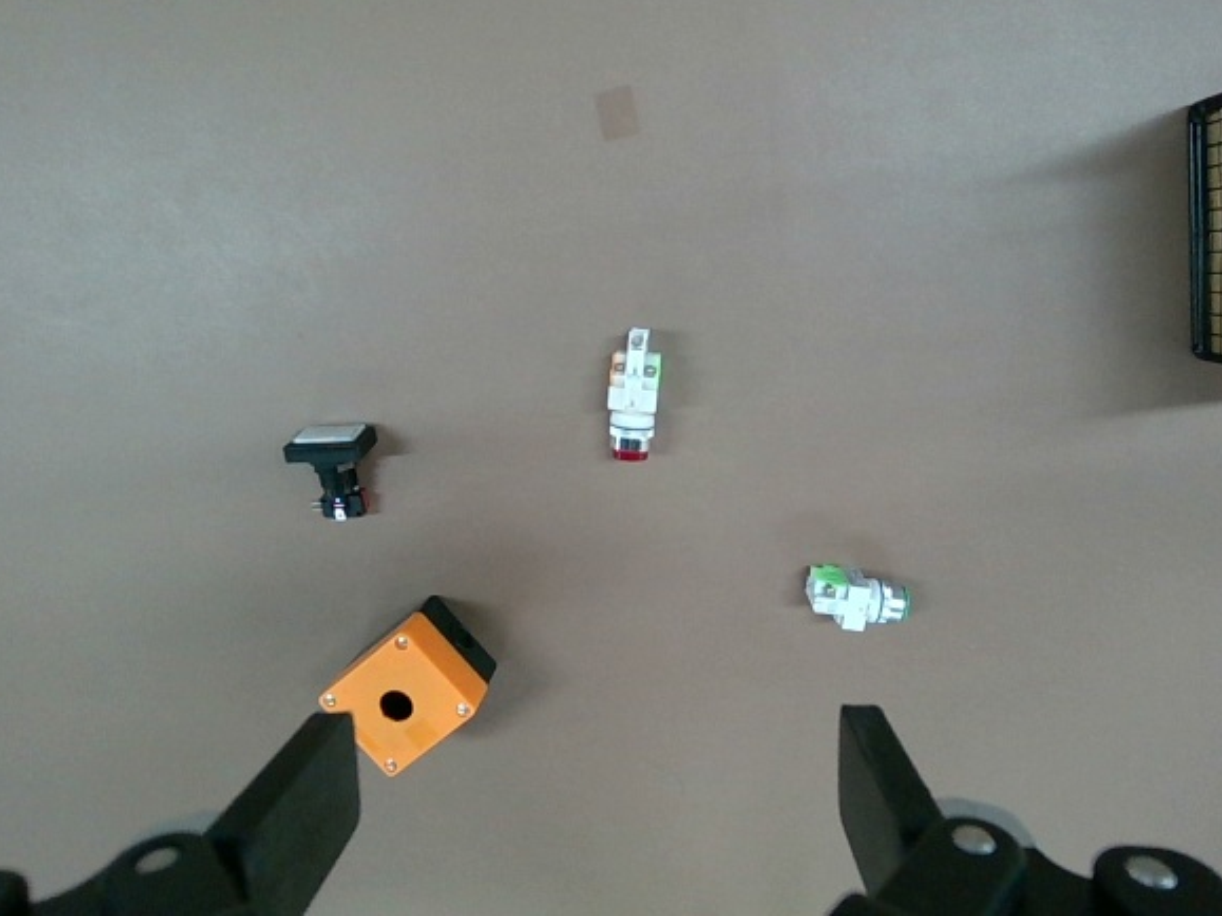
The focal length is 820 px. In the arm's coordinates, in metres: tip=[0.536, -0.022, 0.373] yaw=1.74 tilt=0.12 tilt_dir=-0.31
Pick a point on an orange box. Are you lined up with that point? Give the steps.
Orange box: at (416, 684)
Where the gripper would land: (669, 402)
Error right in the image ≈ -0.162 m
Error up in the image ≈ -0.168 m
Image right, in the arm's axes = (cos(yaw), sin(yaw)) = (cos(1.74), sin(1.74)) = (-0.168, 0.986)
Image up, in the arm's axes = (-sin(yaw), cos(yaw)) = (-0.986, -0.168)
Move = error right × image right + error up × image up = -0.162 × (-0.168, 0.986) + (-0.168) × (-0.986, -0.168) = (0.193, -0.132) m
Target = tip + move = (0.536, -0.022) + (0.193, -0.132) = (0.729, -0.154) m
Distance to move = √(0.193² + (-0.132)²) = 0.234 m
Lined up (within 0.02 m)? 0.234 ≥ 0.02, so no
